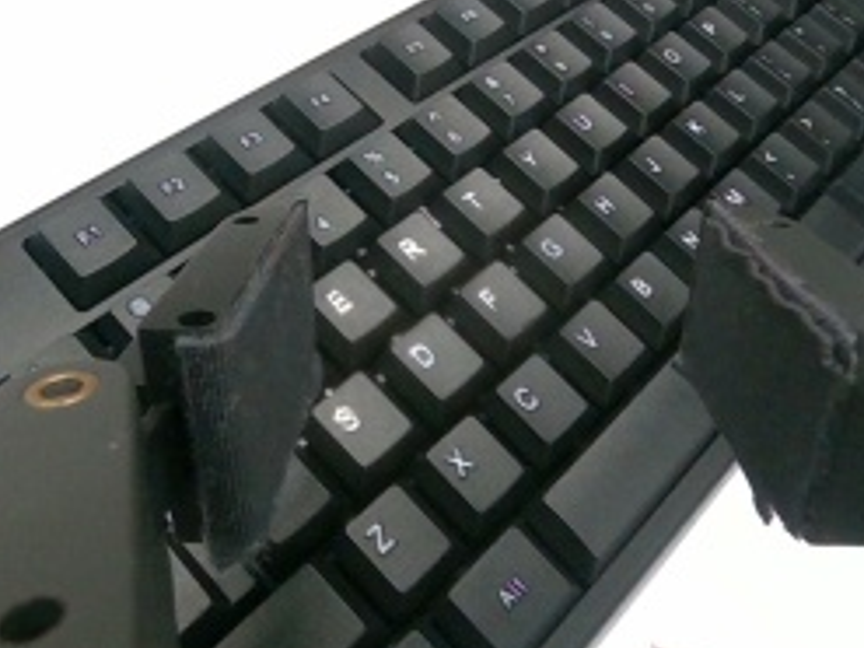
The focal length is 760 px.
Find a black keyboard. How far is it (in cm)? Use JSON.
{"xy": [778, 61], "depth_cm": 20.2}
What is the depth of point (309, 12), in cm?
20.9
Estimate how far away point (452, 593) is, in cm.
12.4
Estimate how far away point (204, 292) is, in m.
0.08
